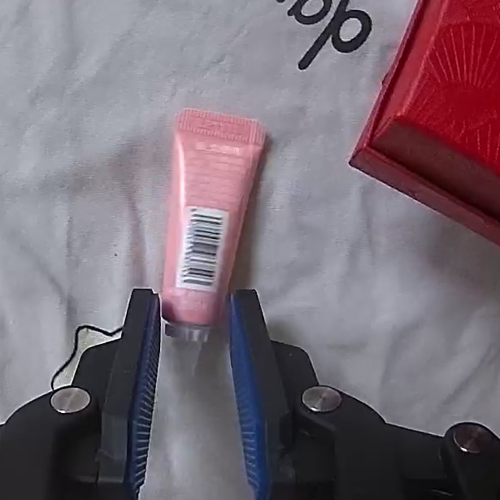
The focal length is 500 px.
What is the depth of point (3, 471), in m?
0.06
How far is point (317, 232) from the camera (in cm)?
15.2
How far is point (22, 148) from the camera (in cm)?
15.7
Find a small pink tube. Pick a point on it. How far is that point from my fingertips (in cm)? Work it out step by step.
Where the fingertips would meet: pixel (189, 309), depth ≈ 13.1 cm
Small pink tube: pixel (216, 148), depth ≈ 15.1 cm
Ahead = object depth − fingertip depth = 15.1 − 13.1 = 2.0 cm
Right of the fingertips ≈ 0.8 cm
Down from the fingertips ≈ -4.4 cm
Distance = √(ahead² + right² + down²) = √(2.0² + 0.8² + (-4.4)²) = 4.9 cm
